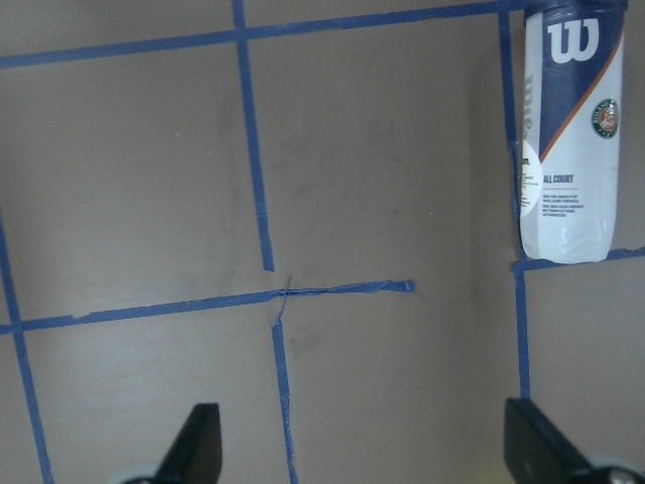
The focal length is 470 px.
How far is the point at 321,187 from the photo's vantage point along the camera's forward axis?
435 millimetres

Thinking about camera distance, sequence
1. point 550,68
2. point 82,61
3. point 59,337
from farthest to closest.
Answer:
point 59,337
point 82,61
point 550,68

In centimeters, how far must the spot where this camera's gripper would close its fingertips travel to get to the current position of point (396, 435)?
34.3

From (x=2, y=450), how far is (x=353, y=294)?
14.94 inches

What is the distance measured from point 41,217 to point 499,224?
42.7 cm

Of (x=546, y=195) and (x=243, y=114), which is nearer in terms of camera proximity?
(x=546, y=195)

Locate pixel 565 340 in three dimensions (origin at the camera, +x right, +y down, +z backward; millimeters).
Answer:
(240, 96, -463)

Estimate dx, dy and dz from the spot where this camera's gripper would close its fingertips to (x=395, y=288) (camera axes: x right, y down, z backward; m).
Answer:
(0.057, -0.014, -0.290)

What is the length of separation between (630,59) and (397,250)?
27.8 cm

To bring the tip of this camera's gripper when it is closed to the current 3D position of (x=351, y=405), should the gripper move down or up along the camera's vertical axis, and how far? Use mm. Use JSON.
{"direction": "down", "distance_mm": 103}

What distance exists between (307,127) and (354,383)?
250mm

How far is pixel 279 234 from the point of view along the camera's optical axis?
1.441ft

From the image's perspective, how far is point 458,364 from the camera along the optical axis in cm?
46.3

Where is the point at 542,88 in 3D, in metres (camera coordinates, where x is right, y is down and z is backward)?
(0.177, -0.126, -0.377)

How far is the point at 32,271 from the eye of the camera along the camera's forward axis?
1.431ft

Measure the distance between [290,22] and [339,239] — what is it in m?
0.199

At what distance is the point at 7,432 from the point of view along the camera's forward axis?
17.98 inches

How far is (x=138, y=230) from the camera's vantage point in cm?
43.4

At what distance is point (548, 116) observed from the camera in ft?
1.233

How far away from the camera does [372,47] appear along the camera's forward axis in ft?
1.375

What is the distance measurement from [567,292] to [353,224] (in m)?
0.222

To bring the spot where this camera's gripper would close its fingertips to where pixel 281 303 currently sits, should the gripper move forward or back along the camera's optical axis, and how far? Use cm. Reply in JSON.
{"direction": "forward", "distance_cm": 28.8}

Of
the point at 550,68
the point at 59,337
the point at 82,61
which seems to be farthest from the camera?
the point at 59,337

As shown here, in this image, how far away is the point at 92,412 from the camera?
457mm

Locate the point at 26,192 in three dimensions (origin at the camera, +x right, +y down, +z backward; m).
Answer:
(-0.271, -0.047, -0.426)

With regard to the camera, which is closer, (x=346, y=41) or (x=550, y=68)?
(x=550, y=68)

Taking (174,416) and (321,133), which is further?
(174,416)
